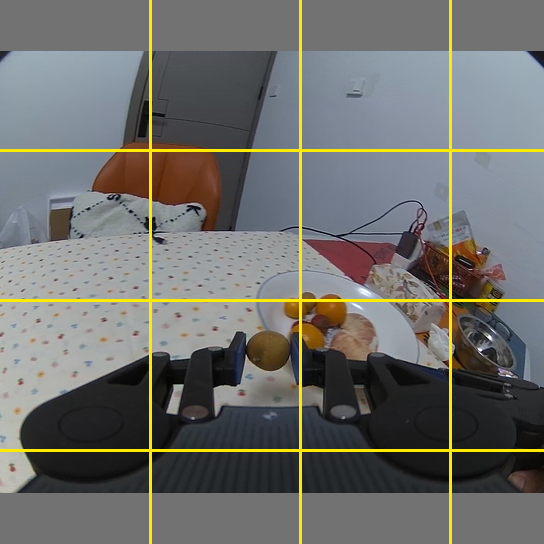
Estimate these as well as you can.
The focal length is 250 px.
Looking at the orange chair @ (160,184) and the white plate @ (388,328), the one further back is the orange chair.
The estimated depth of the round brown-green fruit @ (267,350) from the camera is 13 cm.
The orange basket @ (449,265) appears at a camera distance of 58 cm.
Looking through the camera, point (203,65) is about 112 cm away.
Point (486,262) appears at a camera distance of 55 cm.
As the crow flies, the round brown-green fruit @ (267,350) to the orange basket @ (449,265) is 68 cm.
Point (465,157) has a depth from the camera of 57 cm.
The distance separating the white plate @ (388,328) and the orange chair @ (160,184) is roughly 84 cm.
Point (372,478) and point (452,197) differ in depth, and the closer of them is point (372,478).
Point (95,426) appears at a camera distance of 4 cm.
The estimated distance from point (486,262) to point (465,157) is 35 cm.
